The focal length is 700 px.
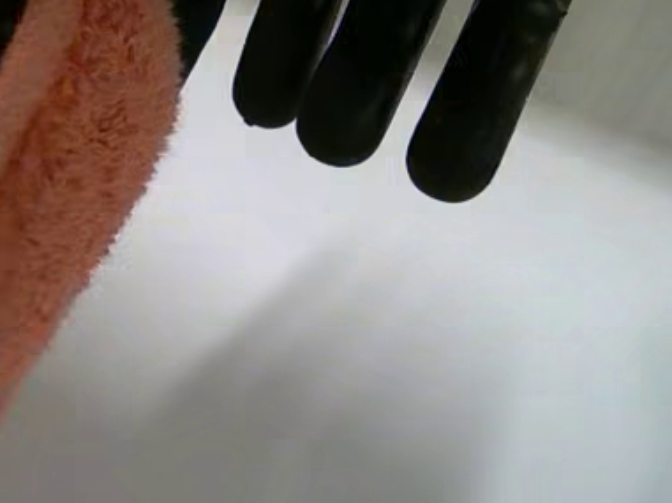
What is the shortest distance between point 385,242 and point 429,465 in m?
0.136

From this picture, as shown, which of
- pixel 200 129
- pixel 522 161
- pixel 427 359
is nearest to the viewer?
pixel 427 359

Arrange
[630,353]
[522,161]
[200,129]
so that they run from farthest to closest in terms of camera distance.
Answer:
[522,161] > [200,129] > [630,353]

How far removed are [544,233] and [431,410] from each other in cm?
19.1

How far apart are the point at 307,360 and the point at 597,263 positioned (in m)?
0.215

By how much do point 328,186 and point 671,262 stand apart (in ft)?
0.701

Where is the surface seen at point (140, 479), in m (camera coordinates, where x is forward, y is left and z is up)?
(0.203, 0.057, -0.066)

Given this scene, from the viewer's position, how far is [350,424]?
0.249 meters

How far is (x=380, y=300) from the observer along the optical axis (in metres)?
0.315

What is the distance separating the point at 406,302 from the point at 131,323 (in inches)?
4.95

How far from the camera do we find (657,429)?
0.302 m

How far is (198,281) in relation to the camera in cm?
28.5

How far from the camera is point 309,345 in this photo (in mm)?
275

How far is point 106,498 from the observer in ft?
0.640

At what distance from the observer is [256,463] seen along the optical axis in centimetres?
22.2

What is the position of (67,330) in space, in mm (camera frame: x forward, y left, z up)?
(239, 95, -28)

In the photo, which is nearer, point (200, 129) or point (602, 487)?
point (602, 487)

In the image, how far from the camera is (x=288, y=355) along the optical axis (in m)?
0.266

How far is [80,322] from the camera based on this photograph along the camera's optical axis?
0.244 meters

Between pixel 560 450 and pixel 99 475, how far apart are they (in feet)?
0.542

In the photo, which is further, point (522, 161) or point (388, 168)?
point (522, 161)

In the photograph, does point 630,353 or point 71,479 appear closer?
point 71,479

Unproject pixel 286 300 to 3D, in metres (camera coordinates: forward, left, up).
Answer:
(0.294, 0.021, -0.020)
